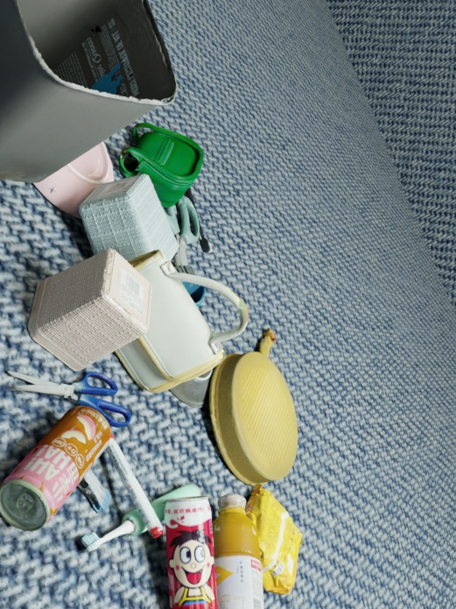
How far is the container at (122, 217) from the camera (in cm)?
103.6
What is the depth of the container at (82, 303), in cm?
91.0
